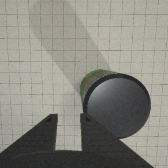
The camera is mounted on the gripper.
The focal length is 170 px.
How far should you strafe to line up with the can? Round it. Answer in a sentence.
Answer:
The left/right gap between the gripper fingers and the can measures 4 cm to the right.
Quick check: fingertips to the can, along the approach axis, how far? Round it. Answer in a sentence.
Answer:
Looking down the gripper's axis, the fingertips are behind the can by 5 cm.
